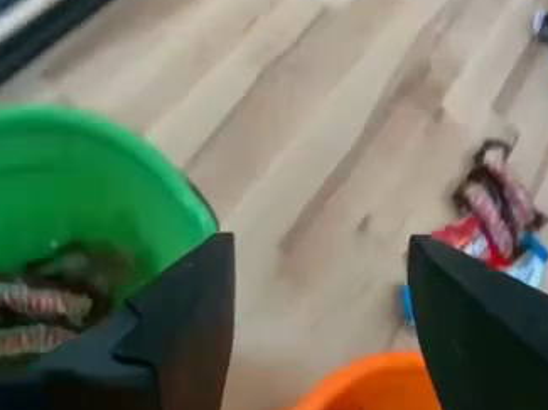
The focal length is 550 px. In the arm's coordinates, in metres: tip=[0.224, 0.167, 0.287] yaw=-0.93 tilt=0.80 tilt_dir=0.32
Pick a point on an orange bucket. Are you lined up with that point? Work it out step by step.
Orange bucket: at (376, 392)
Spot straight below the gripper: (154, 353)
Gap right in the picture ≈ 0.112 m
Gap up in the picture ≈ -0.024 m
Picture right, in the arm's axes = (cos(yaw), sin(yaw)) = (cos(-0.93), sin(-0.93)) = (0.598, -0.802)
Picture up, in the arm's axes = (-sin(yaw), cos(yaw)) = (0.802, 0.598)
Move = gap right * picture right + gap up * picture up = 0.112 * (0.598, -0.802) + (-0.024) * (0.802, 0.598) = (0.048, -0.104) m
Goal = tip + move = (0.224, 0.167) + (0.048, -0.104) = (0.272, 0.063) m
Distance to move = sqrt(0.048^2 + (-0.104)^2) = 0.115 m
Lined up (within 0.02 m)? 0.115 >= 0.02, so no
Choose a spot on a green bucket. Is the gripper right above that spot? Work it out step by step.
Green bucket: at (12, 181)
Spot straight below the gripper: (154, 353)
Gap right in the picture ≈ -0.092 m
Gap up in the picture ≈ 0.080 m
Picture right, in the arm's axes = (cos(yaw), sin(yaw)) = (cos(-0.93), sin(-0.93)) = (0.598, -0.802)
Picture up, in the arm's axes = (-sin(yaw), cos(yaw)) = (0.802, 0.598)
Move = gap right * picture right + gap up * picture up = -0.092 * (0.598, -0.802) + 0.080 * (0.802, 0.598) = (0.009, 0.122) m
Goal = tip + move = (0.224, 0.167) + (0.009, 0.122) = (0.233, 0.289) m
Distance to move = sqrt(0.009^2 + 0.122^2) = 0.122 m
Lined up (within 0.02 m)? 0.122 >= 0.02, so no
